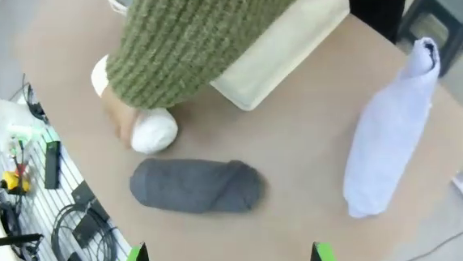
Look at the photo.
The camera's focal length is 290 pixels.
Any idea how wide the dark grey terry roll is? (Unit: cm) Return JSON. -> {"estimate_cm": 7.9}
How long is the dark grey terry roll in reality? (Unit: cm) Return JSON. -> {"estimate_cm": 20.9}
